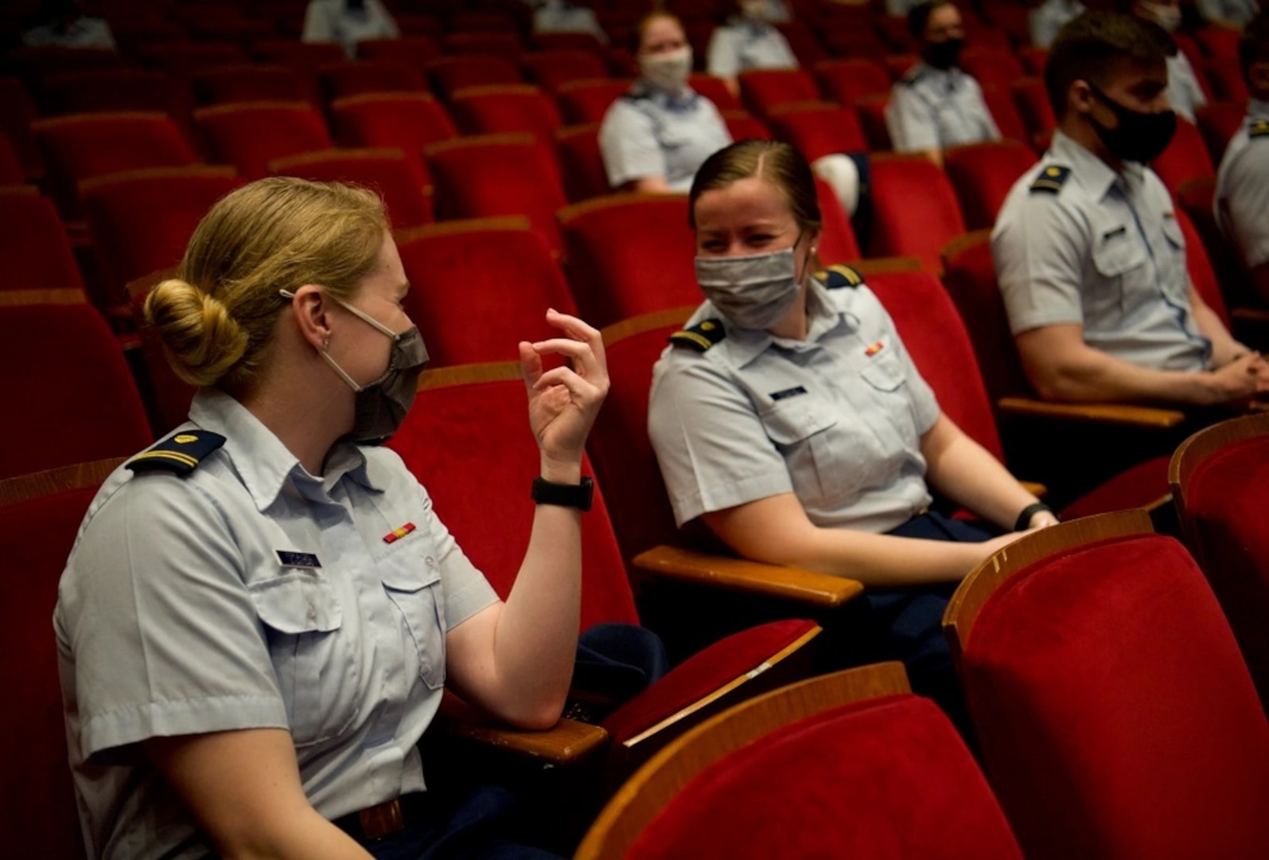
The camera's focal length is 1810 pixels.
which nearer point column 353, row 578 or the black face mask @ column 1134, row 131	point column 353, row 578
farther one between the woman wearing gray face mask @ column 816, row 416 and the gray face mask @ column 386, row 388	the woman wearing gray face mask
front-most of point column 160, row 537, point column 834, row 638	point column 160, row 537
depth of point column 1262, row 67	3.30 m
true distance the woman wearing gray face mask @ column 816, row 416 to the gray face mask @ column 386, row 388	0.66 m
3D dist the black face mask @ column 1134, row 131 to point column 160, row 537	1.73 m
